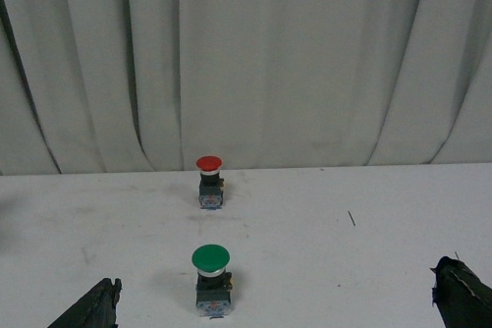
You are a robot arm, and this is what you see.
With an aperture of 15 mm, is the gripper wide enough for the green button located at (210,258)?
no
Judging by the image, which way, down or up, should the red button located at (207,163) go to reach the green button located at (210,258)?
down
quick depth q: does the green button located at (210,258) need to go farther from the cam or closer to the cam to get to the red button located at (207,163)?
farther
